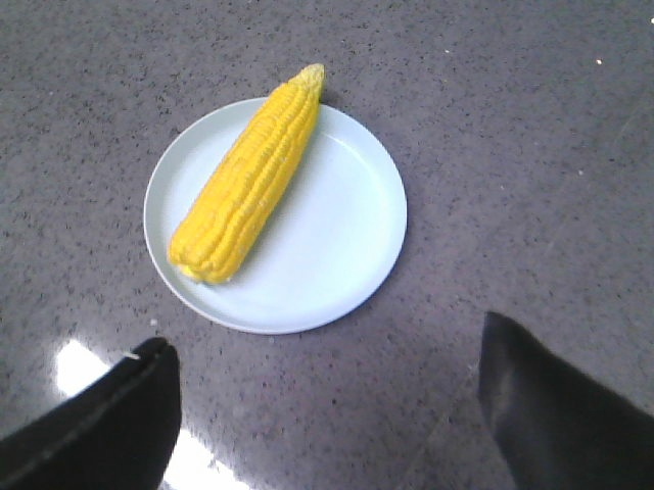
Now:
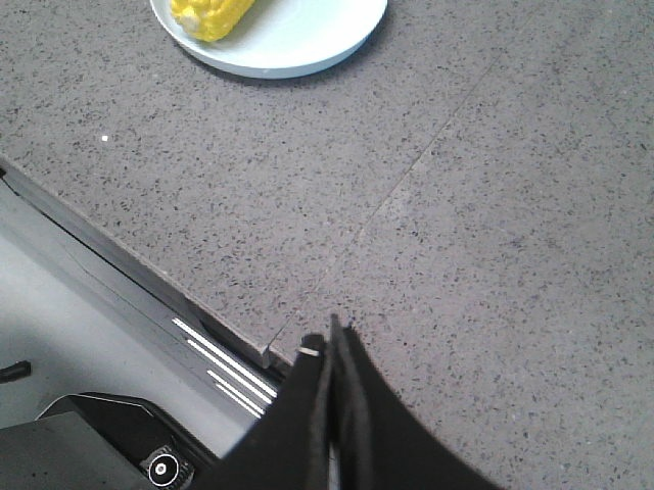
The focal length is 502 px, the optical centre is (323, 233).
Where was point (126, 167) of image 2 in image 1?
hidden
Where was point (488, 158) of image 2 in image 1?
hidden
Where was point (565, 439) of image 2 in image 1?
out of view
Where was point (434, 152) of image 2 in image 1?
[452, 419]
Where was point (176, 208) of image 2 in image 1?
out of view
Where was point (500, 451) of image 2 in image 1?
out of view
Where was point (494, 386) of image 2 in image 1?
out of view
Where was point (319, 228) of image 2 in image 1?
out of view
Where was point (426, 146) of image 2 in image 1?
[444, 411]
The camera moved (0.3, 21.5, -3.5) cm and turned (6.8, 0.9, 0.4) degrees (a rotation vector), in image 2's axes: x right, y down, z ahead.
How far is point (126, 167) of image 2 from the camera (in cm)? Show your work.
Same point in image 1: hidden, so can't triangulate
Estimated depth ≈ 33.1 cm
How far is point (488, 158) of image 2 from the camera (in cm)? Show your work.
Same point in image 1: hidden, so can't triangulate
Estimated depth ≈ 34.9 cm
